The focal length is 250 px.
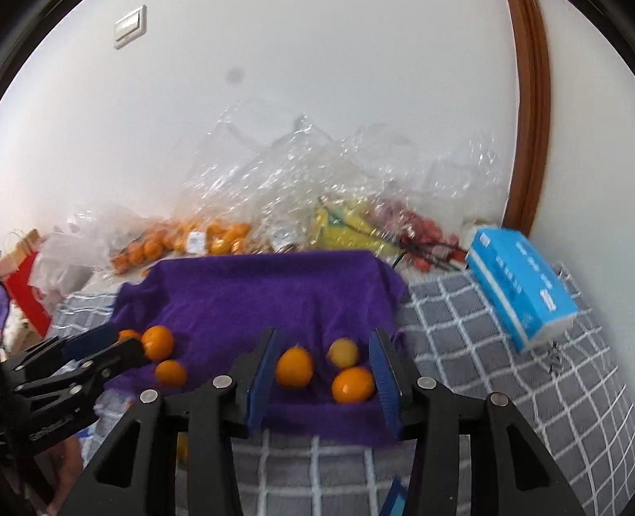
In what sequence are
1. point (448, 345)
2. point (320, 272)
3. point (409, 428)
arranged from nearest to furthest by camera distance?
point (409, 428), point (448, 345), point (320, 272)

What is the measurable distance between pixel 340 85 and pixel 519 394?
1.585 ft

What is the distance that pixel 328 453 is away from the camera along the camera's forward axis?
6.12 inches

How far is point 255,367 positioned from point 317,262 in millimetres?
242

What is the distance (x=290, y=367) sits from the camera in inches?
7.82

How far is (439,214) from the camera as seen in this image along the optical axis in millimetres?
362

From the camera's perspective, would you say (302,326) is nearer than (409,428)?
No

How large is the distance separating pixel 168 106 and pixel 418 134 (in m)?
0.465

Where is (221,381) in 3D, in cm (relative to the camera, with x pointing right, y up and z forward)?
(-3.3, -4.1, 7.4)

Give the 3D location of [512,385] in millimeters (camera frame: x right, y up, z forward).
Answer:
(186, -120, 164)

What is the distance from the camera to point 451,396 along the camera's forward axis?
6.4cm

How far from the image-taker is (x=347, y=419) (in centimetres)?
15.7

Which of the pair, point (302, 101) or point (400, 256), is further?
point (302, 101)

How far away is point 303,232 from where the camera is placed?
366mm

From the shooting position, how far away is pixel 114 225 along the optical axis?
326mm

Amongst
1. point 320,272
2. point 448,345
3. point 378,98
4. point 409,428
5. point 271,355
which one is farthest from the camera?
point 378,98

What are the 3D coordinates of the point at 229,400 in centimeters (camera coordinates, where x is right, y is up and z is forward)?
(-2.9, -4.6, 6.9)

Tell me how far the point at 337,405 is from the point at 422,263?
0.759 feet

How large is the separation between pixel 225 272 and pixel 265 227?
9.4cm

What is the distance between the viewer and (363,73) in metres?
0.335

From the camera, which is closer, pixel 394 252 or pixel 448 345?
pixel 448 345

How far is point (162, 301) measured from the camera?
310mm

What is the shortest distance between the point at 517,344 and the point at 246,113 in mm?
512
